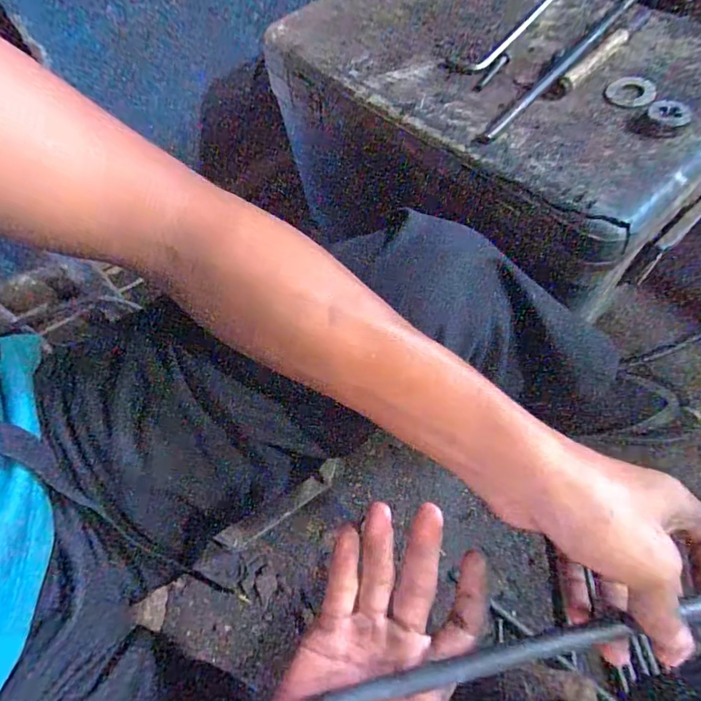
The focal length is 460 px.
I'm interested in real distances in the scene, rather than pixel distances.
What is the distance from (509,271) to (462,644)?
1.083 feet

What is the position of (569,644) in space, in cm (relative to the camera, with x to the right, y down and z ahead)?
(11.5, 15.4, 24.0)

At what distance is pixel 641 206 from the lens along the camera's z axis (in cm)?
37.3

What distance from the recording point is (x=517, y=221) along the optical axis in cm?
41.0

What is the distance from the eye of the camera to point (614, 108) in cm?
43.3

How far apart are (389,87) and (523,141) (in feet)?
0.506

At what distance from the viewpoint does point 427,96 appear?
46.1cm

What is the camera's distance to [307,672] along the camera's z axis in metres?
0.250

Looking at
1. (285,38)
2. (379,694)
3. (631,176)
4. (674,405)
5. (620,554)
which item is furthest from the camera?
(674,405)

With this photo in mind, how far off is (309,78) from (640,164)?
360mm

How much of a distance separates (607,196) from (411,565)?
330mm

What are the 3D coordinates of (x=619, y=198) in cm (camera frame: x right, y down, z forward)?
(22.3, -12.6, 37.8)

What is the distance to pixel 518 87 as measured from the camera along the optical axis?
0.457 metres

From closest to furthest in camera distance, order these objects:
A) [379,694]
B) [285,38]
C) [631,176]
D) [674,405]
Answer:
[379,694], [631,176], [285,38], [674,405]

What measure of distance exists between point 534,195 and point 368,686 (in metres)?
0.377

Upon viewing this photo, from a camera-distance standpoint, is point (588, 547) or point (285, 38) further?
point (285, 38)

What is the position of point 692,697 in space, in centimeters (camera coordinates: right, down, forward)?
(20.7, 21.0, 27.6)

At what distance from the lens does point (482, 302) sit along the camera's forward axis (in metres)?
0.490

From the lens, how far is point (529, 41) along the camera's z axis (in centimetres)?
48.7

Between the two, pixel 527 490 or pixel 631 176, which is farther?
pixel 631 176

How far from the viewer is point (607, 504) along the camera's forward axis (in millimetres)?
213

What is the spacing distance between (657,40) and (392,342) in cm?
48.1
